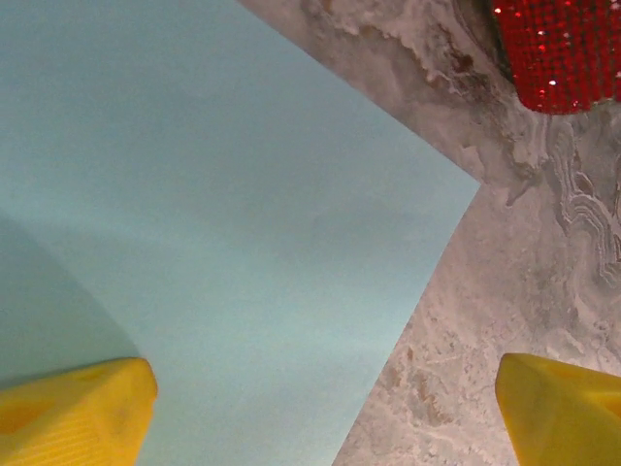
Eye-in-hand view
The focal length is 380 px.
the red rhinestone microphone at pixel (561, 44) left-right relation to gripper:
Right
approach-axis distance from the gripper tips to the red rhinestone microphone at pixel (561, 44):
3.2 centimetres
